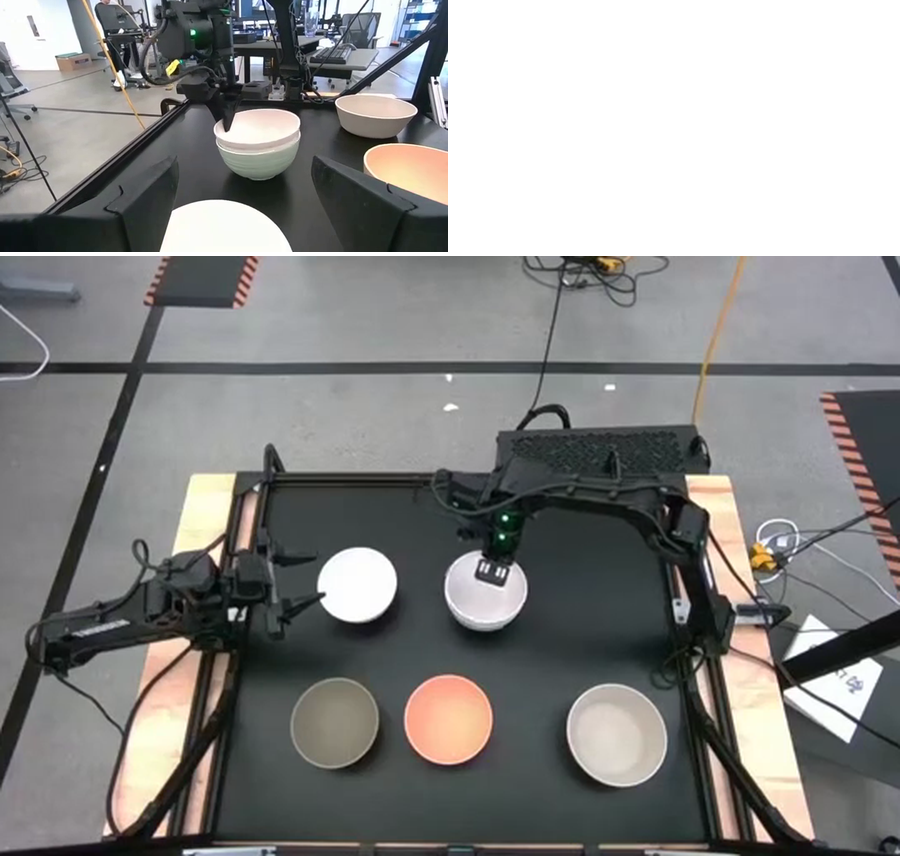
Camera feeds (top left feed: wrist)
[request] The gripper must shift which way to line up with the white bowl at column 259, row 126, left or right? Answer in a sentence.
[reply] Relative to the end effector, the white bowl at column 259, row 126 falls on the right.
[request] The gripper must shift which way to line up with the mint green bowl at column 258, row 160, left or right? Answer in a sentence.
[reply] Relative to the end effector, the mint green bowl at column 258, row 160 falls on the right.
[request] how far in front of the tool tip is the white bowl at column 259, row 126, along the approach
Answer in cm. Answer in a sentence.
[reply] Along the tool axis, the white bowl at column 259, row 126 sits beyond the tool tip by 34.5 centimetres.
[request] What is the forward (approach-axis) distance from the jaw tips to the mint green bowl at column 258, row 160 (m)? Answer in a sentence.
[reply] To be level with the mint green bowl at column 258, row 160, the gripper must still advance 0.222 metres.
